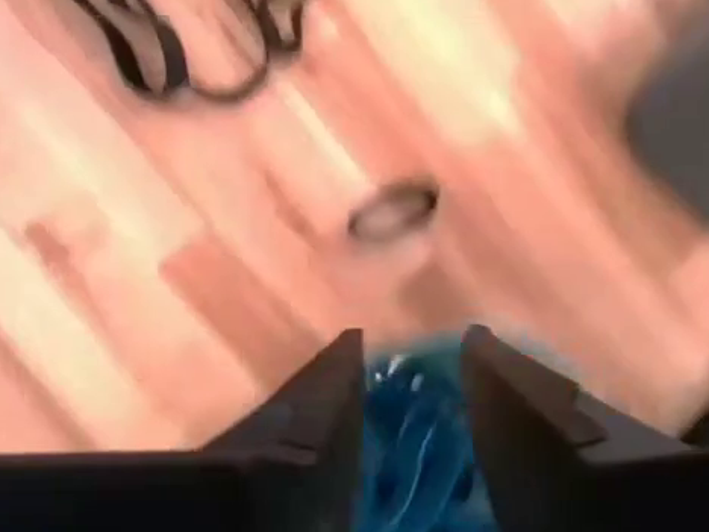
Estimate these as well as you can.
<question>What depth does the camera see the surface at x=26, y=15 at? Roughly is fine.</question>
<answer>0.29 m from the camera.</answer>
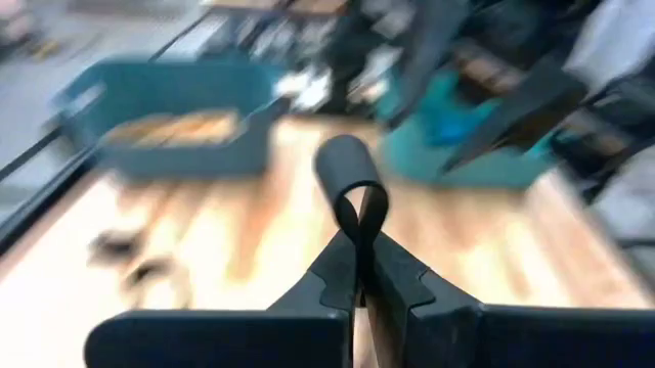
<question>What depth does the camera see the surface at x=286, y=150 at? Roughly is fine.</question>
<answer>0.56 m from the camera.</answer>
